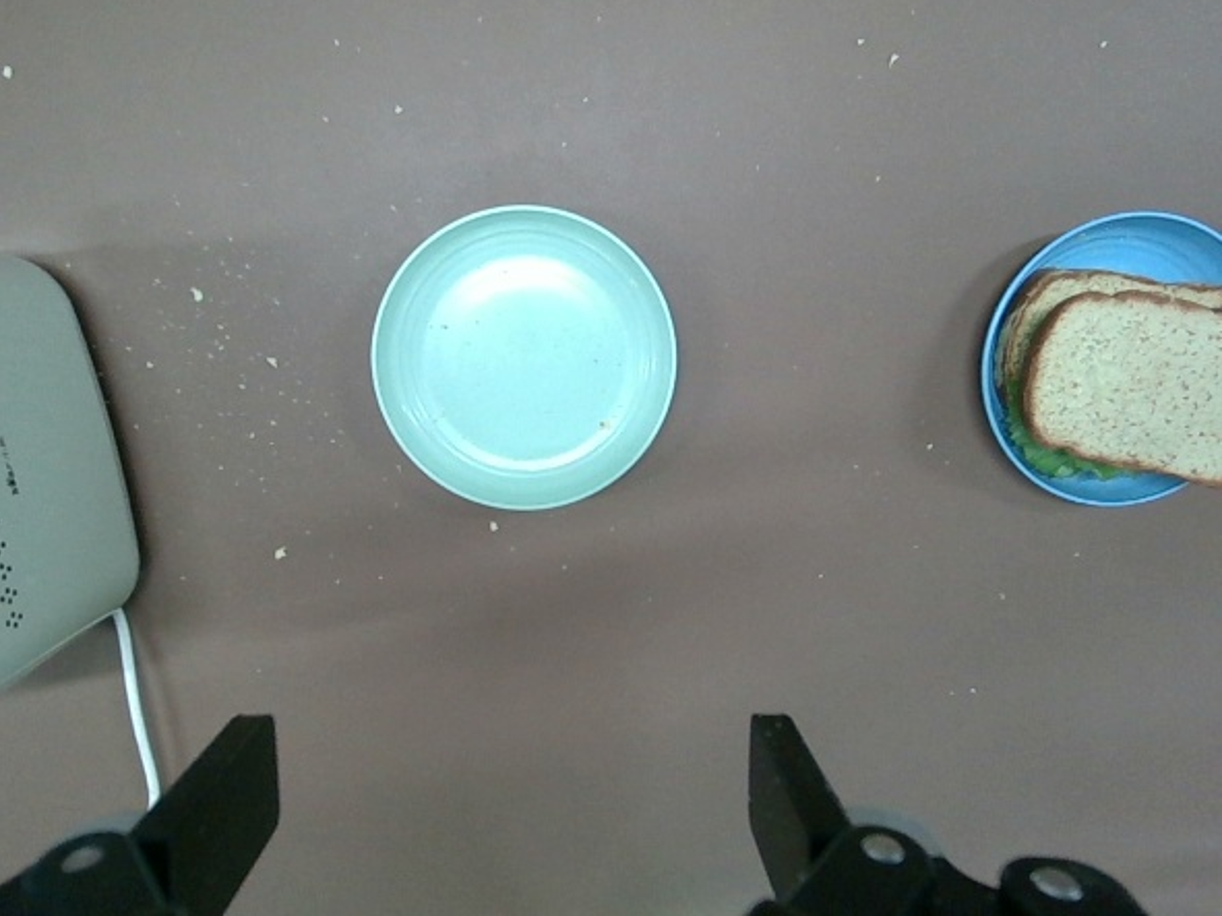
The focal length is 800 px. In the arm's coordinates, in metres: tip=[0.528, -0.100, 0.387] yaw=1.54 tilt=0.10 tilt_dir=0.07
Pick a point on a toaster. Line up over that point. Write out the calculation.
Toaster: at (3, 482)
Going straight down, the gripper lands at: (545, 414)
Offset right in the picture ≈ -0.282 m
Offset up in the picture ≈ -0.007 m
Picture right, in the arm's axes = (cos(yaw), sin(yaw)) = (cos(1.54), sin(1.54)) = (0.031, 1.000)
Picture up, in the arm's axes = (-sin(yaw), cos(yaw)) = (-1.000, 0.031)
Move = offset right × picture right + offset up × picture up = -0.282 × (0.031, 1.000) + (-0.007) × (-1.000, 0.031) = (-0.002, -0.282) m
New position = tip + move = (0.528, -0.100) + (-0.002, -0.282) = (0.526, -0.382) m
Length of the move = √((-0.002)² + (-0.282)²) = 0.282 m
Lined up already (within 0.02 m)? 0.282 ≥ 0.02, so no
